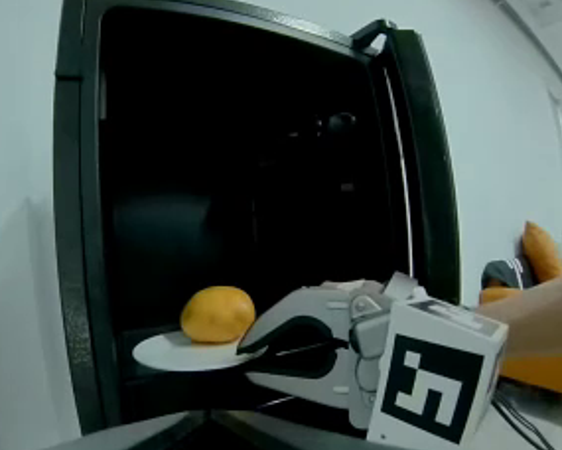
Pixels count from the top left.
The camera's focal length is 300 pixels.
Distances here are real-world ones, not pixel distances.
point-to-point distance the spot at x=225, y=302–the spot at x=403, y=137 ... 28 cm
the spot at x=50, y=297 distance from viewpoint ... 40 cm
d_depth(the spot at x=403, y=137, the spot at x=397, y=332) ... 20 cm
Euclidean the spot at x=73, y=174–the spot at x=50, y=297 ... 36 cm
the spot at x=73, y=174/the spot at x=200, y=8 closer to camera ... the spot at x=73, y=174
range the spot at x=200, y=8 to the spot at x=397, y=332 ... 31 cm
